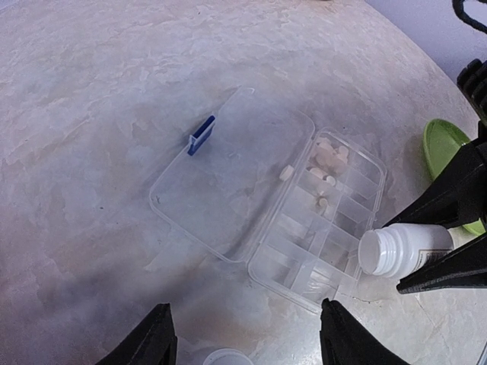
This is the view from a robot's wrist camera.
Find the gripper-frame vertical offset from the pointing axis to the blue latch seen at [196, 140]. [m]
0.036 meters up
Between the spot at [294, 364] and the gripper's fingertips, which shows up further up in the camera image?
the gripper's fingertips
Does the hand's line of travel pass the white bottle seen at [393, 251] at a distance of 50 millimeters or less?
no
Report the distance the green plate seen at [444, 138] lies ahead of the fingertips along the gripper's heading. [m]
0.194 meters
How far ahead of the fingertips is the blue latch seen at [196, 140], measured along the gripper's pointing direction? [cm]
10.7 centimeters
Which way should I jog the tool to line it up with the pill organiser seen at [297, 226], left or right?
right
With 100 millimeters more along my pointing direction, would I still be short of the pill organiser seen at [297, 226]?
no
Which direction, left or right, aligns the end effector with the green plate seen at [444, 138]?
right
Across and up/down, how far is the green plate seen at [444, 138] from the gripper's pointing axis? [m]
0.242 meters right, 0.021 meters up
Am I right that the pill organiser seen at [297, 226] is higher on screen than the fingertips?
yes
